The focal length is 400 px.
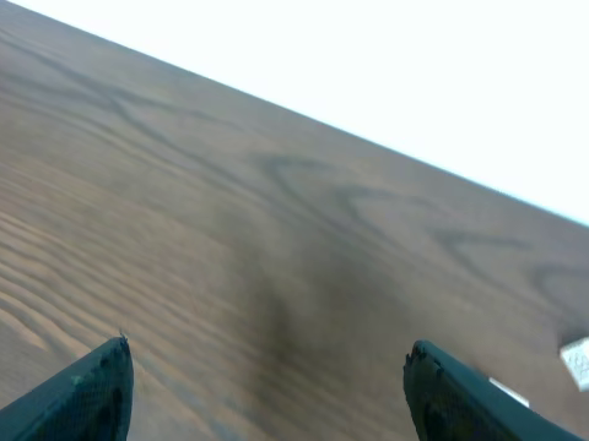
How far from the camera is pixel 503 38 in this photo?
36.8 cm

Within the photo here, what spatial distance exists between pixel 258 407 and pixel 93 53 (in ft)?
1.483

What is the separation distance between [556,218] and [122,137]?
481 mm

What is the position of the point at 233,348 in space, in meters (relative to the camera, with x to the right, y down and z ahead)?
(-0.047, 0.099, 0.303)

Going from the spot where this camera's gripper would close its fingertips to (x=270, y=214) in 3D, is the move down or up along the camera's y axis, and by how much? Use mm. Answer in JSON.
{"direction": "up", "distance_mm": 39}

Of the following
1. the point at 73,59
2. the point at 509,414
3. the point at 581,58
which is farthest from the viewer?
the point at 73,59

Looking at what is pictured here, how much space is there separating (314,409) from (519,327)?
8.00 inches

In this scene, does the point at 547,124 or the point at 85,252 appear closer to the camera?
the point at 85,252

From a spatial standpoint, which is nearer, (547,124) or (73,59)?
(547,124)

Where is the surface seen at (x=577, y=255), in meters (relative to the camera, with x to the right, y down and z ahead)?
(0.293, 0.036, 0.429)

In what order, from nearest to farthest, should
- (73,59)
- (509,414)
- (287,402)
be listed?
(509,414) → (287,402) → (73,59)

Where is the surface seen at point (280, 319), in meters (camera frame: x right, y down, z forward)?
(-0.012, 0.081, 0.325)

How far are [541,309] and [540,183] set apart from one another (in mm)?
154

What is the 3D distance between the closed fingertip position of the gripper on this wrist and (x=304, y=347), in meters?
0.230

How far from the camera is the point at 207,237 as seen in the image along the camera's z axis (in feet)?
1.171

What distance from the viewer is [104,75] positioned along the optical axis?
457 mm

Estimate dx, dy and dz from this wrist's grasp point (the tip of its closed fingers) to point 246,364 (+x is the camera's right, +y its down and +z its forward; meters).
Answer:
(-0.030, 0.075, 0.204)

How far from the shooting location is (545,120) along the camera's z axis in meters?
0.408

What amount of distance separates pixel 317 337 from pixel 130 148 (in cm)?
26.3

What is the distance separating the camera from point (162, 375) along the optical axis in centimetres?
28.2

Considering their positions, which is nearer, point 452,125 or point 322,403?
point 322,403

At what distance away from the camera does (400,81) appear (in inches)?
16.73

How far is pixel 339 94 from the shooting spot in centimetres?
46.0

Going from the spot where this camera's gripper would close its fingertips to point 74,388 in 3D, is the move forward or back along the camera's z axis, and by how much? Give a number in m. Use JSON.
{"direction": "back", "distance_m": 0.027}

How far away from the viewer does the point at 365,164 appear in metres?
0.452

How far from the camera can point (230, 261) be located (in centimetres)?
34.6

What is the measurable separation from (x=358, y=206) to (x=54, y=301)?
28.8 centimetres
